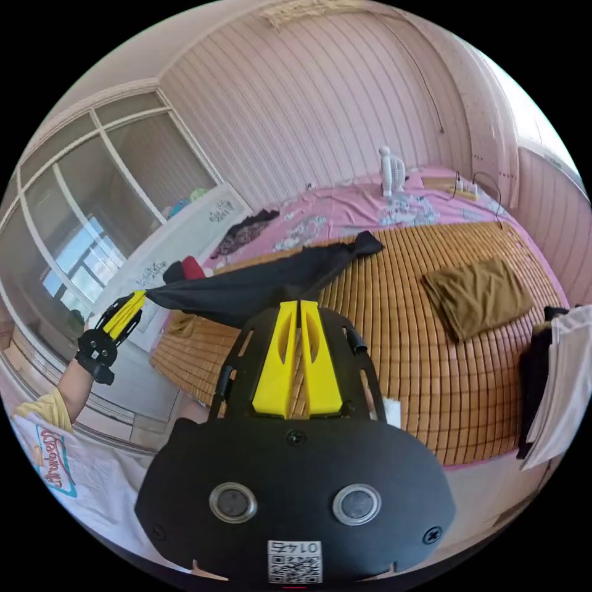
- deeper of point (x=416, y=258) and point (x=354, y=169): point (x=354, y=169)
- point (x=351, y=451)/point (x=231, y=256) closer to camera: point (x=351, y=451)
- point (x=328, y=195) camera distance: 1.32m
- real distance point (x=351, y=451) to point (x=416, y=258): 0.67m
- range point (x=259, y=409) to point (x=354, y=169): 1.99m
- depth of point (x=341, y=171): 1.44m
